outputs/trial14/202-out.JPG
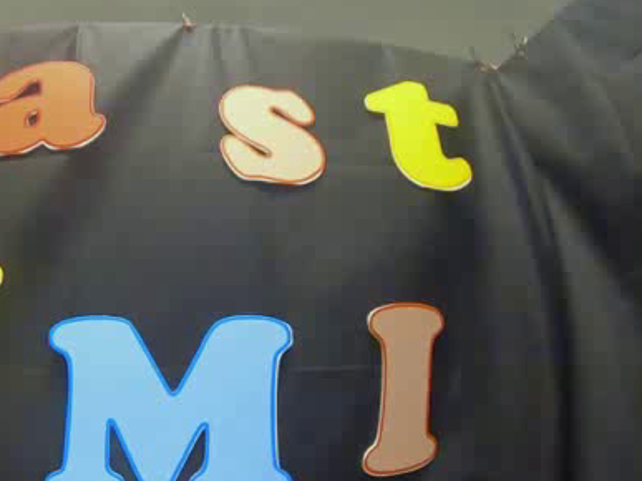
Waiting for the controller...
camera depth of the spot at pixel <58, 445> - 60.0 centimetres.
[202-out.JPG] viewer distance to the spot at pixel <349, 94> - 107.5 centimetres.
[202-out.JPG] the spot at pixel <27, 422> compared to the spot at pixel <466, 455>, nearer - The spot at pixel <27, 422>.
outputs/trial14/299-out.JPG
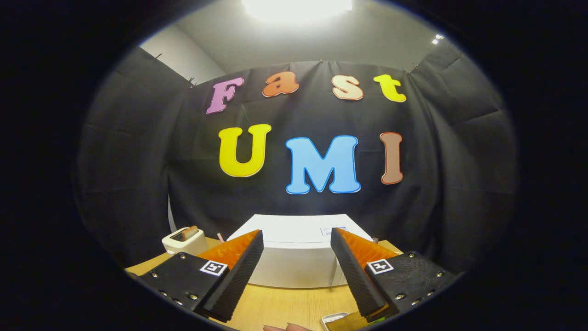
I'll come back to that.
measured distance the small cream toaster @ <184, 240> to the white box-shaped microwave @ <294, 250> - 42.8 centimetres.
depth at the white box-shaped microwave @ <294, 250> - 32.5 centimetres.
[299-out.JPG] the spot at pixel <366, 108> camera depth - 68.8 centimetres.
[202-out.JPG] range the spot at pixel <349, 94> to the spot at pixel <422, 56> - 29.0 centimetres.
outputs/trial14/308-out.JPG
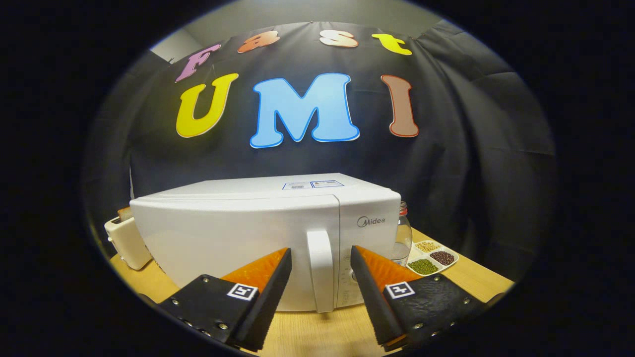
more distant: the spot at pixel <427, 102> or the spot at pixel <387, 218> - The spot at pixel <427, 102>.
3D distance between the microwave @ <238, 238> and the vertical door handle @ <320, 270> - 8.8 centimetres.
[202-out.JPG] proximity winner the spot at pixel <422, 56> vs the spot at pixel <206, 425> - The spot at pixel <206, 425>.
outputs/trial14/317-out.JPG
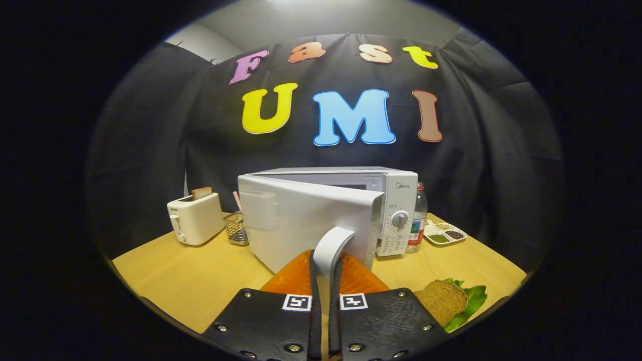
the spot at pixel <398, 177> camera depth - 31.0 centimetres.
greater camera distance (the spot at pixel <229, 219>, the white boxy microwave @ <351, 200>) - The spot at pixel <229, 219>.
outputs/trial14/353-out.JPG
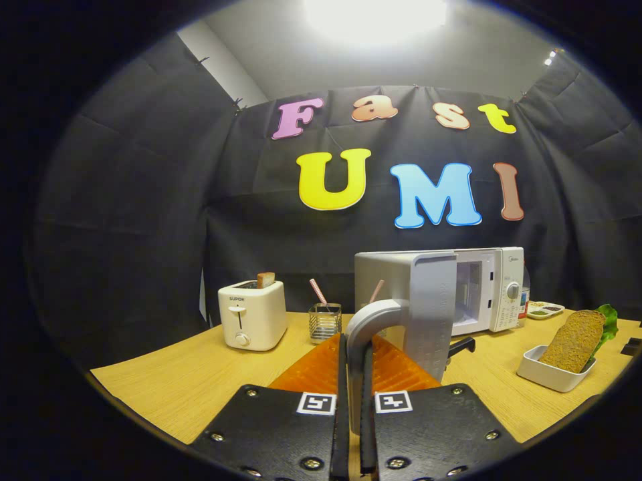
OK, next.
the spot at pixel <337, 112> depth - 94.4 centimetres.
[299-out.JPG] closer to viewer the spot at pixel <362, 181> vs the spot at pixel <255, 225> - The spot at pixel <255, 225>.
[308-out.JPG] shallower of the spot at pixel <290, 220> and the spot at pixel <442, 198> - The spot at pixel <290, 220>.
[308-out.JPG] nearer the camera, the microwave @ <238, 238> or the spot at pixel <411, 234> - The microwave @ <238, 238>.
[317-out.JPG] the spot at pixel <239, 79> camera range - 69.2 centimetres.
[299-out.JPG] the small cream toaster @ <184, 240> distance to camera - 38.8 centimetres.
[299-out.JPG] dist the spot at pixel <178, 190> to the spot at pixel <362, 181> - 108.6 centimetres.
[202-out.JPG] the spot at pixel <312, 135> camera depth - 98.4 centimetres.
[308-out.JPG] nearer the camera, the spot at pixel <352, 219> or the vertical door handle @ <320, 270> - The vertical door handle @ <320, 270>.
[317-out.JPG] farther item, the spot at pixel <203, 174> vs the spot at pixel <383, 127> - The spot at pixel <203, 174>.
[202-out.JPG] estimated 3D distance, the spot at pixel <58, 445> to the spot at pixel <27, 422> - 5.7 centimetres.
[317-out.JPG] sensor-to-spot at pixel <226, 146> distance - 72.0 centimetres.
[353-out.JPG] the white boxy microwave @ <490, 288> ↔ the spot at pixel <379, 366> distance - 45.2 centimetres.
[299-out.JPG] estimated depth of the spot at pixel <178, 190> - 74.5 centimetres.
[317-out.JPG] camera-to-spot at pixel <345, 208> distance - 12.8 centimetres.
